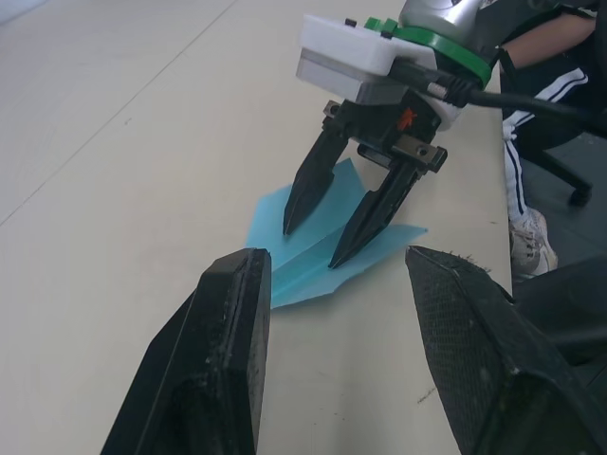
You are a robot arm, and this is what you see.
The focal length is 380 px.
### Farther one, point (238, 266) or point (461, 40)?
Point (461, 40)

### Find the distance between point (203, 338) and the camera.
About 2.4 inches

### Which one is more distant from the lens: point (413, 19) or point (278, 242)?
Point (278, 242)

